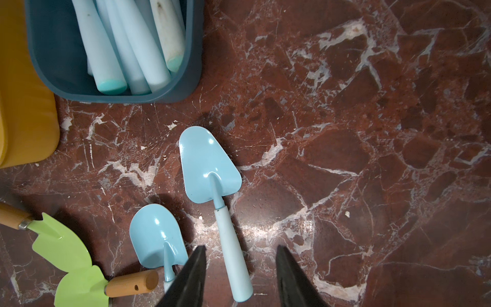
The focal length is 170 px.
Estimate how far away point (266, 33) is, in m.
0.204
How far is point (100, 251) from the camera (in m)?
0.259
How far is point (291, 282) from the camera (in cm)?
6.8
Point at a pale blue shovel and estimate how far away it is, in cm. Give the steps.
Pixel: (156, 237)
Edge pixels: (137, 255), (182, 237)
Size in pixels = √((182 − 137)² + (255 − 237)²) = 48 px
Physical size ≈ 6.9 cm
Depth = focal length × physical size / size in pixels = 170 × 6.9 / 48 = 24.4 cm
